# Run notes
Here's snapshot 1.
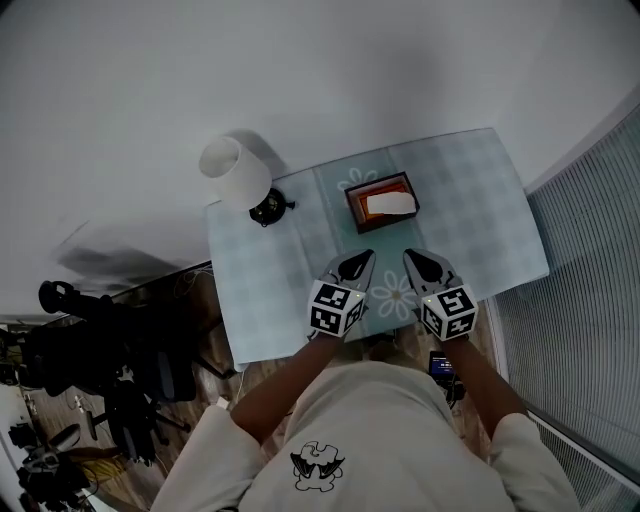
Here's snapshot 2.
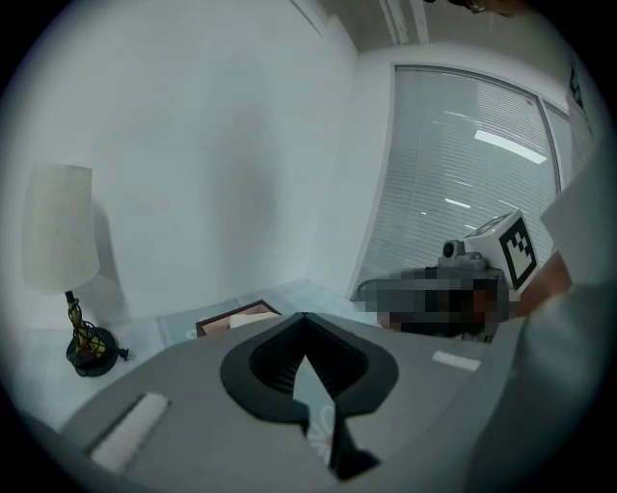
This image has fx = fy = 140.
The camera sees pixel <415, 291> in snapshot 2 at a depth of 9.5 centimeters.
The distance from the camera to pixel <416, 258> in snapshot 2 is 61.3 centimeters.
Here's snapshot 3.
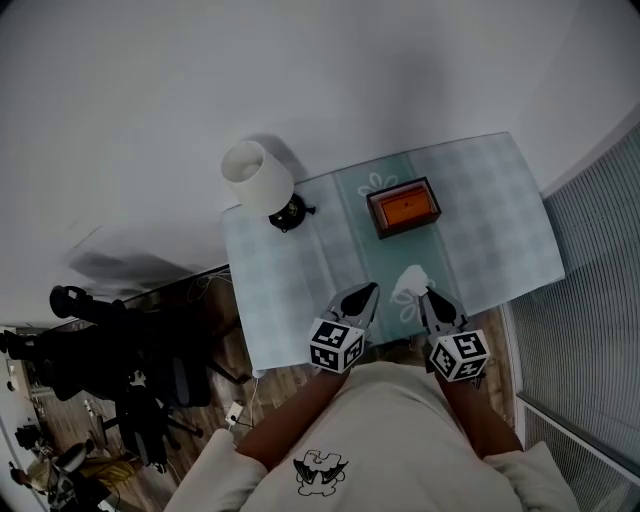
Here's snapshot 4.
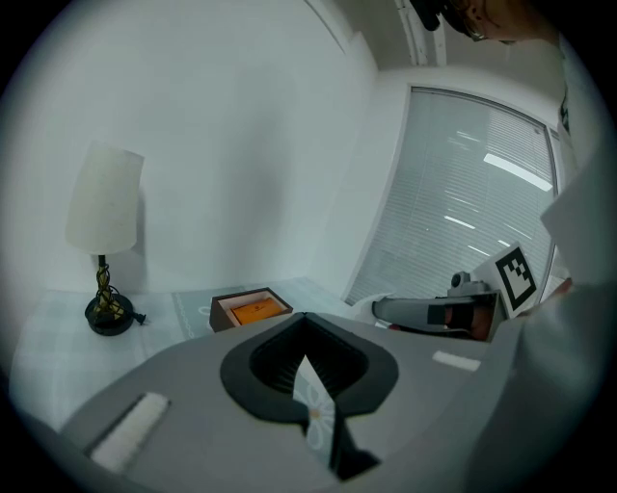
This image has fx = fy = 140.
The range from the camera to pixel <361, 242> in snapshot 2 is 74.0 centimeters.
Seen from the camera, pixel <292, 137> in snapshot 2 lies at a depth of 50.8 centimeters.
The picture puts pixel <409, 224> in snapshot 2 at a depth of 63.1 centimeters.
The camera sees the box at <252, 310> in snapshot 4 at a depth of 36.4 centimeters.
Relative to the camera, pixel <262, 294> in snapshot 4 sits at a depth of 46.5 centimeters.
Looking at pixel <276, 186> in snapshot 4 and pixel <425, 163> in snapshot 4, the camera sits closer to pixel <276, 186> in snapshot 4.
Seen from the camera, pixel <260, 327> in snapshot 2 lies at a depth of 7.7 centimeters.
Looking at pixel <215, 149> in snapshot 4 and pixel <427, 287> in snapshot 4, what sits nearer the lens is pixel <215, 149> in snapshot 4.
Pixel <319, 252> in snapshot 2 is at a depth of 85.3 centimeters.
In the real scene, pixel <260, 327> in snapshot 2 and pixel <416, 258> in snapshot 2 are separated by 77.5 centimeters, point to point.
